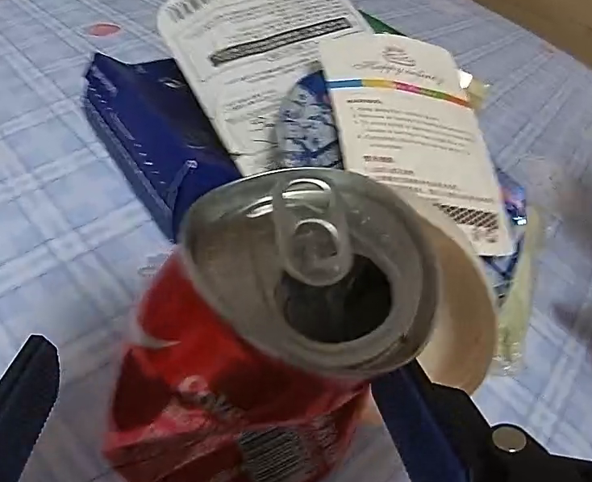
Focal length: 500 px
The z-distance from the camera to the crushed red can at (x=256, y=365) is 86 mm.
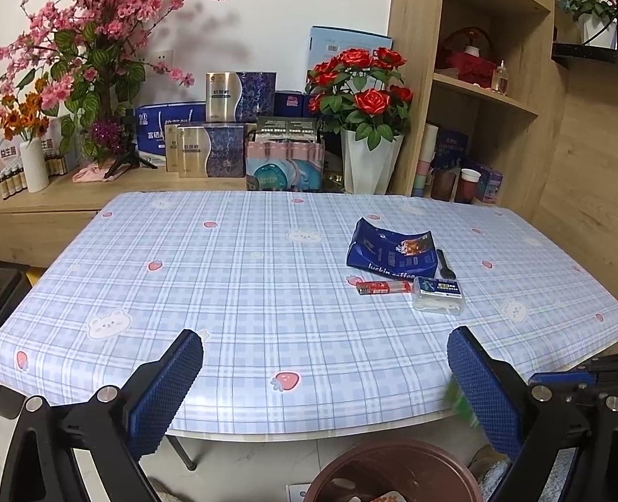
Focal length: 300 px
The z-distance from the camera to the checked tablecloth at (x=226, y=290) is 424 mm.
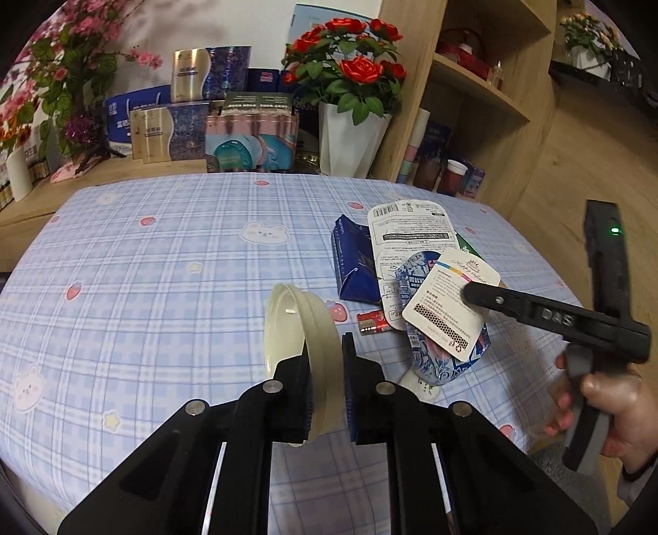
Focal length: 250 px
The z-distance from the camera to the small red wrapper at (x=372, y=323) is 239 mm.
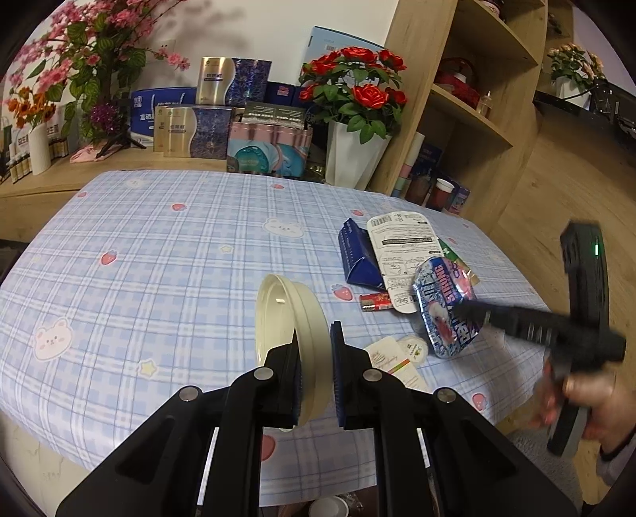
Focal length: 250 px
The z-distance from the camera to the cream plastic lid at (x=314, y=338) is 101 mm.
